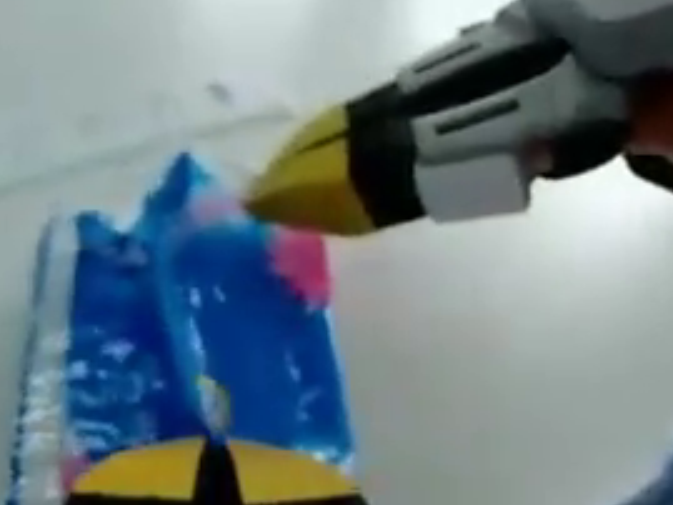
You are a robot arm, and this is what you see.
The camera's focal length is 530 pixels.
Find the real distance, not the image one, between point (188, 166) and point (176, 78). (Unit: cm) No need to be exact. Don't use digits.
Seventeen centimetres.
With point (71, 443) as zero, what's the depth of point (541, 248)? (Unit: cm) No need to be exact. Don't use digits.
Sixteen centimetres.
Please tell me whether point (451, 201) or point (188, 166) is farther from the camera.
Point (188, 166).
